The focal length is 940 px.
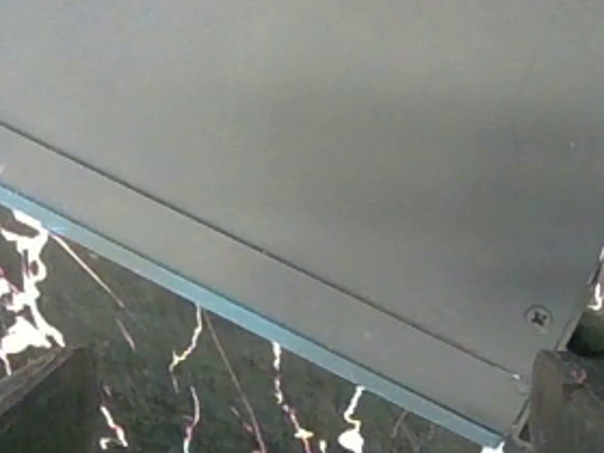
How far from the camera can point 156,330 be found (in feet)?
0.931

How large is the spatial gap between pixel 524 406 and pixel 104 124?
111mm

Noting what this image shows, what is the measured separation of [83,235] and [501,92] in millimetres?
105

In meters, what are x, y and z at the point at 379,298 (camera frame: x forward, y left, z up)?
(0.200, -0.017, -0.015)

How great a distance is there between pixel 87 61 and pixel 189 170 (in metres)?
0.032

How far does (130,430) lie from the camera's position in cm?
30.2

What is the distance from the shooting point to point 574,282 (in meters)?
0.182

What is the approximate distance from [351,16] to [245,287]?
0.066 metres

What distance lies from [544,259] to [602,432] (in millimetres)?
82

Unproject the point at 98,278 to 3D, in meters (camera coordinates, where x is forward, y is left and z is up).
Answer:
(0.286, 0.061, -0.016)

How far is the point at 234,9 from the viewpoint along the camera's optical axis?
191 millimetres

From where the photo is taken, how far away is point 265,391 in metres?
0.277

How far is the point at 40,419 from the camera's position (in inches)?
4.89

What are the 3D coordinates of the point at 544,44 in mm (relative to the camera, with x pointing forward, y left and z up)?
(170, -44, 33)

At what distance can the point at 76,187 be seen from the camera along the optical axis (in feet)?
0.724

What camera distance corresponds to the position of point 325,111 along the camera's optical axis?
19.0 centimetres

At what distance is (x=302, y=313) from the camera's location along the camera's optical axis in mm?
208

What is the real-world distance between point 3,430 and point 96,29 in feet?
0.376
